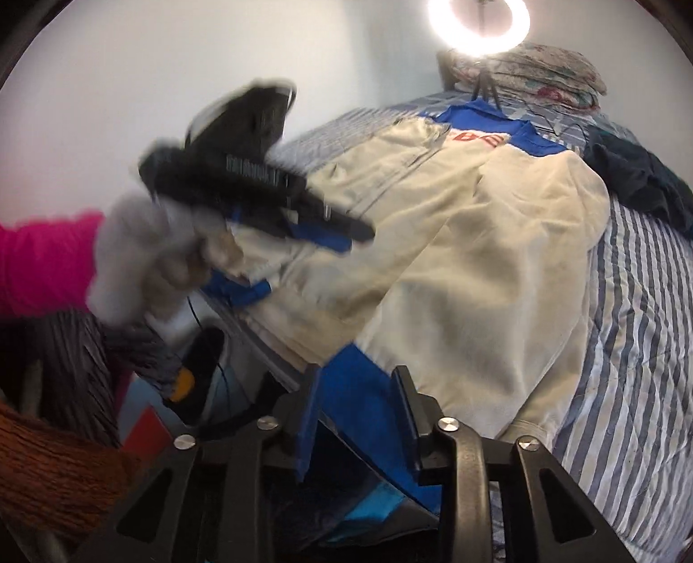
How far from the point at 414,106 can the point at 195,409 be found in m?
1.11

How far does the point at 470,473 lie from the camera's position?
0.05 m

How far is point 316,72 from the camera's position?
649 millimetres

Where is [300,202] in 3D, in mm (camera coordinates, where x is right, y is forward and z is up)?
(-26, 152, 45)

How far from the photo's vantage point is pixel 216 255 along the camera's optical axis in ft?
0.53

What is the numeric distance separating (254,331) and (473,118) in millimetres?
683

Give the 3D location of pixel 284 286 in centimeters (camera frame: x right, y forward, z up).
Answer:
(-6.1, 26.9, -0.5)

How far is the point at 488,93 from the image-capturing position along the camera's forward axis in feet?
1.85

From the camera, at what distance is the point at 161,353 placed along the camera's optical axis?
1.393 feet

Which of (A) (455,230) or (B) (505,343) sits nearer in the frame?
(B) (505,343)

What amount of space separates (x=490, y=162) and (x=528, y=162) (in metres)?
0.08

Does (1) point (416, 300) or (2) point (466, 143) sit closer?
(1) point (416, 300)

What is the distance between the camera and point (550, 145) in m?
0.42

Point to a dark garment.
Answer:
(642, 176)

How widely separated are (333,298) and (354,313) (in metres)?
0.03

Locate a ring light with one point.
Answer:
(478, 20)

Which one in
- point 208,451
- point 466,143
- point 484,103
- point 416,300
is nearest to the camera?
point 208,451

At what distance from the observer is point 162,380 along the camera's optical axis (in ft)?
1.44

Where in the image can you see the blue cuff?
[355, 404]

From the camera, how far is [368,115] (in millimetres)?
710
